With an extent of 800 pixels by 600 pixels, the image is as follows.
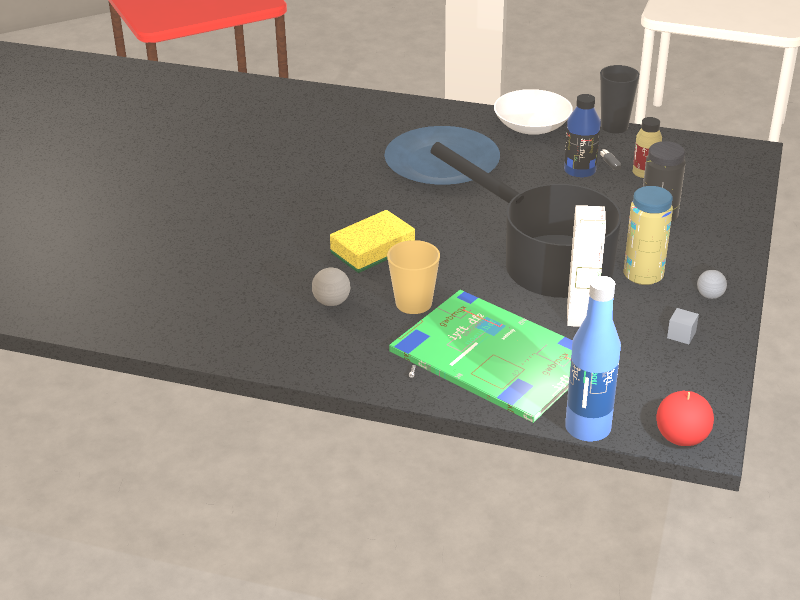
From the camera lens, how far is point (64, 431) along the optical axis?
2.935 meters

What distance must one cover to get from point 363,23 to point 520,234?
291.0 cm

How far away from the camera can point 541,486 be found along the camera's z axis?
2.779 metres

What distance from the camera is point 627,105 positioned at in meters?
2.286

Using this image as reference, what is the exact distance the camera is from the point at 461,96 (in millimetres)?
3625

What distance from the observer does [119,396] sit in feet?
9.942

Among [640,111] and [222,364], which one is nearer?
[222,364]

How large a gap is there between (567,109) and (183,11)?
166.3 cm

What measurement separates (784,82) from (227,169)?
1914 mm

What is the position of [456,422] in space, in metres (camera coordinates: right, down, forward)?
(0.075, 0.162, 1.714)

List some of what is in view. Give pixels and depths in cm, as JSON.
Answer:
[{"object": "jar", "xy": [648, 235], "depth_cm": 189.3}, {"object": "book", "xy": [491, 354], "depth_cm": 180.6}]

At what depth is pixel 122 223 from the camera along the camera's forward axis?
210.4 centimetres

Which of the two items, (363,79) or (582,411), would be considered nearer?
(582,411)

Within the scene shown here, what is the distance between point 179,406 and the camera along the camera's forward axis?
118.10 inches

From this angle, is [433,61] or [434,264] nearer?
[434,264]

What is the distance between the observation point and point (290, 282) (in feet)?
6.456

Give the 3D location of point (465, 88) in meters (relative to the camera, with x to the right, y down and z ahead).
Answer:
(0.182, -0.587, 3.607)

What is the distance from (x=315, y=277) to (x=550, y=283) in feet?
1.135
